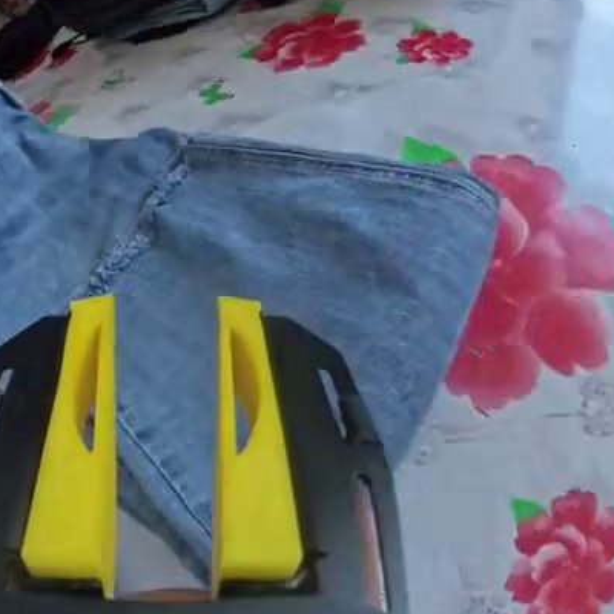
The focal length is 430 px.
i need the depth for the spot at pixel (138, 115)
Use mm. The spot at pixel (138, 115) lies at roughly 585 millimeters from the camera.
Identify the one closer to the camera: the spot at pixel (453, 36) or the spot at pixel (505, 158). Measured from the camera, the closer of the spot at pixel (453, 36) and the spot at pixel (505, 158) is the spot at pixel (505, 158).
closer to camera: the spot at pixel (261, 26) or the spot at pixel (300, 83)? Depth-wise, of the spot at pixel (261, 26) and the spot at pixel (300, 83), the nearer is the spot at pixel (300, 83).
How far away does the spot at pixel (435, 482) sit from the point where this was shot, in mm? The range from the camera to the spot at pixel (435, 482) is 279 millimeters.
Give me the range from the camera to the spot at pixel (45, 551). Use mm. The depth of the spot at pixel (45, 551) is 50 millimeters.
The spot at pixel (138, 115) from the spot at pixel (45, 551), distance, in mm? Straight-line distance, the spot at pixel (138, 115) to the spot at pixel (45, 551): 662 millimeters.
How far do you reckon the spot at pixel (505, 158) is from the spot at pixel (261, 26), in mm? The distance of the spot at pixel (505, 158) from the spot at pixel (261, 26) is about 461 millimeters.
